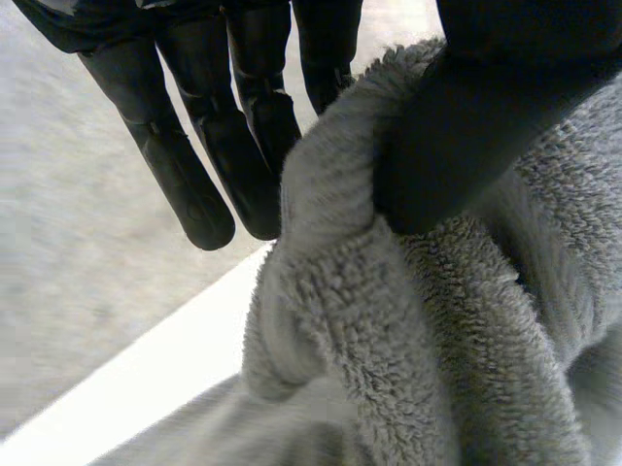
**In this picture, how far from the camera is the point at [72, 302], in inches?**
22.9

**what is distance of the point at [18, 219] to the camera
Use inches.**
21.6

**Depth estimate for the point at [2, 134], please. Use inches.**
21.7

